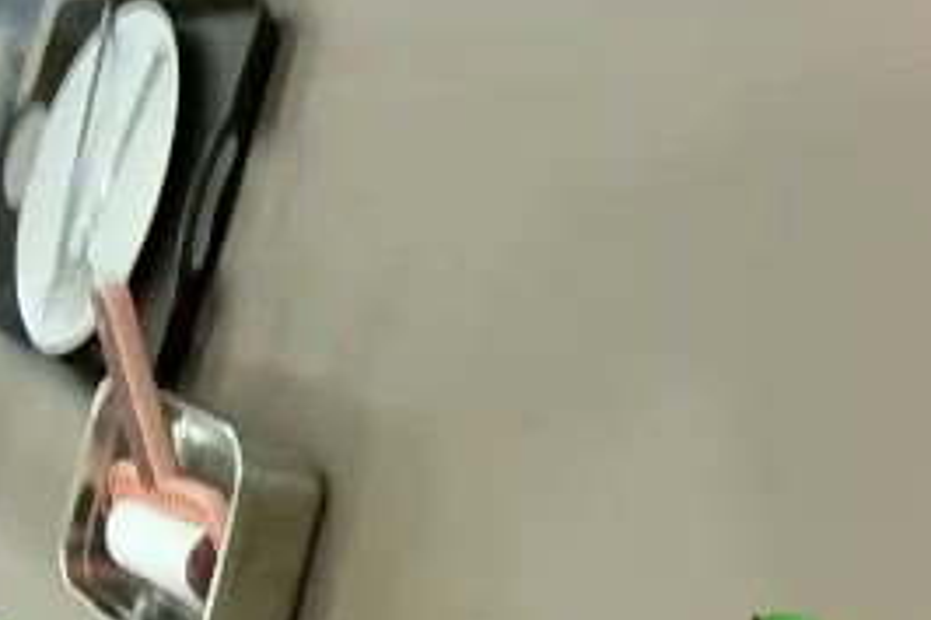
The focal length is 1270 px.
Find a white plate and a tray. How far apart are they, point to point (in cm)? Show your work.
White plate: pixel (134, 113), depth ≈ 85.2 cm
Tray: pixel (225, 26), depth ≈ 81.0 cm
Difference across the image ≈ 8.5 cm
Depth difference = 85.2 - 81.0 = 4.2 cm
Distance = √(difference across the image² + depth difference²) = √(8.5² + 4.2²) = 9.5 cm
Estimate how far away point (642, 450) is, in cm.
46.0
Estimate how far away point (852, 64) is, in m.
0.42
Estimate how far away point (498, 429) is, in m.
0.52
